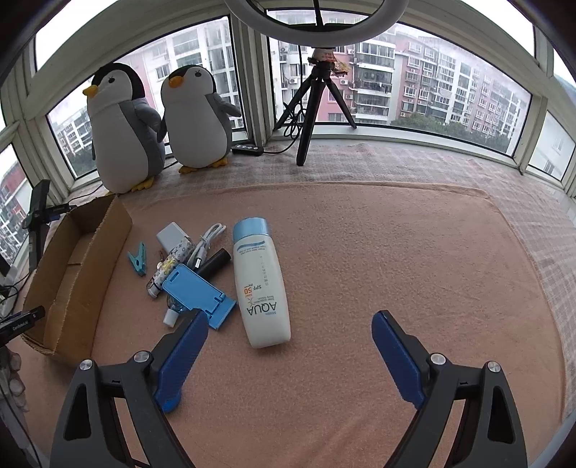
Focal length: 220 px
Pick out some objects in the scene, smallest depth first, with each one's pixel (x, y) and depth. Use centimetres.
- white sunscreen bottle: [260, 290]; 20.2 cm
- black cylindrical tube: [206, 270]; 23.4 cm
- patterned cylindrical tube: [180, 253]; 23.5 cm
- teal clothespin: [139, 262]; 25.3 cm
- white power adapter: [171, 235]; 25.8 cm
- black tripod: [319, 77]; 30.4 cm
- penguin plush toy: [196, 119]; 31.7 cm

